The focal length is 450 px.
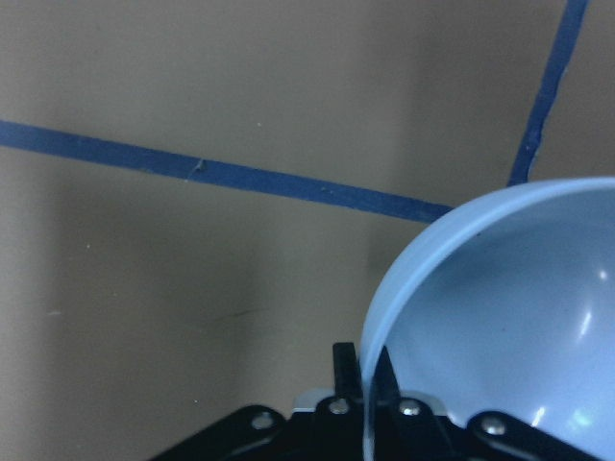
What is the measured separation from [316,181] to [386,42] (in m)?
0.07

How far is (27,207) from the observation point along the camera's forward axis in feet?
0.61

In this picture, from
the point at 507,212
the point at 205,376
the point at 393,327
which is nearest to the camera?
the point at 507,212

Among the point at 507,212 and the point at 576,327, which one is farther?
the point at 576,327

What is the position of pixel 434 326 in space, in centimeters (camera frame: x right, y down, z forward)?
(5.4, 4.1, 19.4)

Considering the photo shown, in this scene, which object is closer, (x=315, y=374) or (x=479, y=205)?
(x=479, y=205)

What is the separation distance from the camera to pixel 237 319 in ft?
0.69

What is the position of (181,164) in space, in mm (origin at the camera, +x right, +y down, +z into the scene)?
(-55, -29, 189)

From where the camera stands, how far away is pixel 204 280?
0.671 feet

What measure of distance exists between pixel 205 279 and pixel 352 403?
0.350 feet

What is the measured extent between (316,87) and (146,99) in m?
0.07

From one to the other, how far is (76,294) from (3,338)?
0.04 meters

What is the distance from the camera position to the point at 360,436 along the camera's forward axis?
0.342ft

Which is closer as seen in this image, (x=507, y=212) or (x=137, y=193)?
(x=507, y=212)

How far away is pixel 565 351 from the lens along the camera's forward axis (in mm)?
191

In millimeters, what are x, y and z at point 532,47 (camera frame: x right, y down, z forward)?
(97, -81, 194)

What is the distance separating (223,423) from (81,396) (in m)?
0.14

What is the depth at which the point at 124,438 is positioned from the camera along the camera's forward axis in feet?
0.73

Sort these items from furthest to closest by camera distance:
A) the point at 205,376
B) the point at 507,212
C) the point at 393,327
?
the point at 205,376, the point at 393,327, the point at 507,212

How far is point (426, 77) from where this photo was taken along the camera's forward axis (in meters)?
0.19

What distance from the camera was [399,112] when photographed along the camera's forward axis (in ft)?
0.64

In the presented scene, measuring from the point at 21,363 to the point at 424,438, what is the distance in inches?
7.49

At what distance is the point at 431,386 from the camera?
19.5 centimetres
